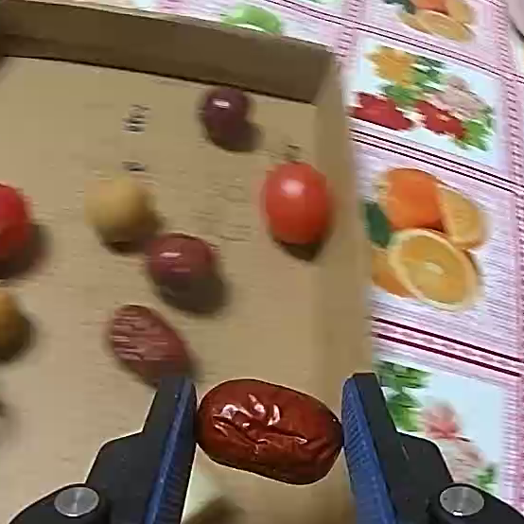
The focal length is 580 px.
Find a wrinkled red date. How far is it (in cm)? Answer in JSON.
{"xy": [277, 432], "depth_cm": 11.3}
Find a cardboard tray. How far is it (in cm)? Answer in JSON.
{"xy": [46, 96], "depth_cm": 29.3}
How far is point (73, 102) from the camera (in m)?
0.293
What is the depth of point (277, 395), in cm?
12.1
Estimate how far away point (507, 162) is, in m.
0.332
